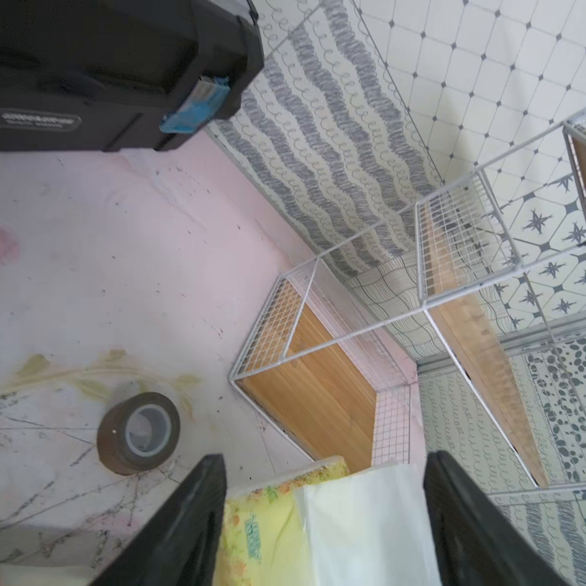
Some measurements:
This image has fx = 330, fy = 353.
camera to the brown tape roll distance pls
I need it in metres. 0.263 meters.
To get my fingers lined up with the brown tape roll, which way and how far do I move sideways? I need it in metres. Left by 0.150 meters.
